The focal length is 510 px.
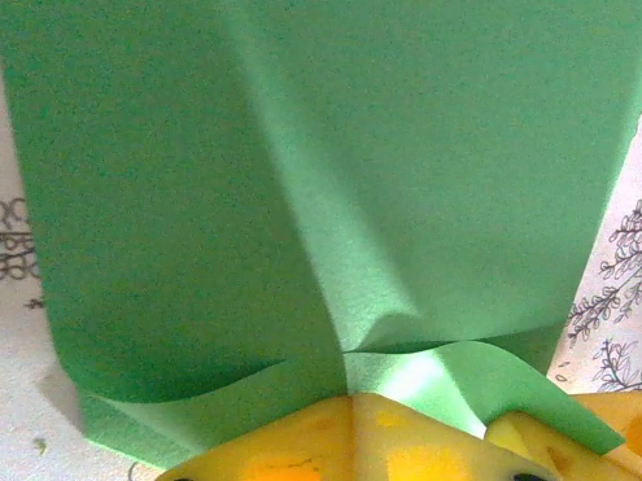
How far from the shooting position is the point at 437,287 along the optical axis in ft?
0.295

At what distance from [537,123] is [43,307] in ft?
0.262

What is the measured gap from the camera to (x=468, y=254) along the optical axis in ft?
0.297

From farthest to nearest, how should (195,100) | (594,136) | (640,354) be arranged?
(640,354), (594,136), (195,100)

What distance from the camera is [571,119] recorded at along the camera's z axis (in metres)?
0.089

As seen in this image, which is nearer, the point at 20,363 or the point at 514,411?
the point at 20,363

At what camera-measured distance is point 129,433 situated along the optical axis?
0.074 metres

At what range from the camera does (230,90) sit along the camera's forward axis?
2.39 inches

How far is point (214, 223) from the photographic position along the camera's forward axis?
2.62 inches

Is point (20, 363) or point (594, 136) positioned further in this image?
point (594, 136)

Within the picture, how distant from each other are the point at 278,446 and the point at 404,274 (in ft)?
0.110

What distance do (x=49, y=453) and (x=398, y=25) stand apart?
75mm

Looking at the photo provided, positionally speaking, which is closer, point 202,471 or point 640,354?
point 202,471

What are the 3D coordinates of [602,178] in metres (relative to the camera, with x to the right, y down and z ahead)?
(0.057, -0.013, 0.100)

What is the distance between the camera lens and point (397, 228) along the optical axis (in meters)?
0.081

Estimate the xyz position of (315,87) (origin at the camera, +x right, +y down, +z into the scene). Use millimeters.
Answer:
(-1, -20, 65)

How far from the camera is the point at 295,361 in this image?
82mm

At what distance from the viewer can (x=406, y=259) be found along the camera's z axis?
0.084 metres

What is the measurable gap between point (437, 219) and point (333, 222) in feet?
0.065

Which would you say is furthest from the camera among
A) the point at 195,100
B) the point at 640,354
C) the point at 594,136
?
the point at 640,354

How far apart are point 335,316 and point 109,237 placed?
3.7 cm

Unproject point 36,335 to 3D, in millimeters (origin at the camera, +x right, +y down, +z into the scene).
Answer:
(-35, 12, 63)

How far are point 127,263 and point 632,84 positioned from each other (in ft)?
0.308
